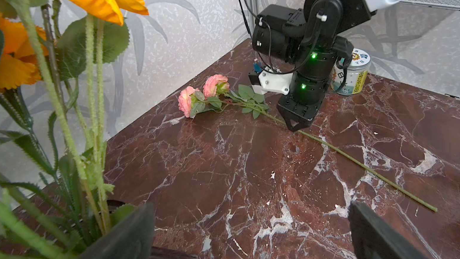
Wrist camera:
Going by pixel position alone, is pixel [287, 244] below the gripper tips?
Yes.
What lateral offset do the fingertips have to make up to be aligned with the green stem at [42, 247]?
Looks like 12.1cm left.
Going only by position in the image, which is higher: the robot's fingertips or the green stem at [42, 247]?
The robot's fingertips are higher in the image.
